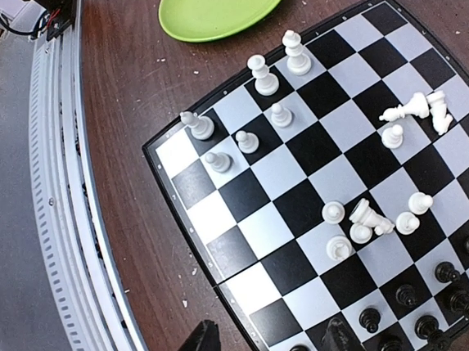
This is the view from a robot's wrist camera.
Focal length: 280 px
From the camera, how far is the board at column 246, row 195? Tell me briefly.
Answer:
It's about 209 mm away.
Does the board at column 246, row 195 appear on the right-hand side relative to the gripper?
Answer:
No
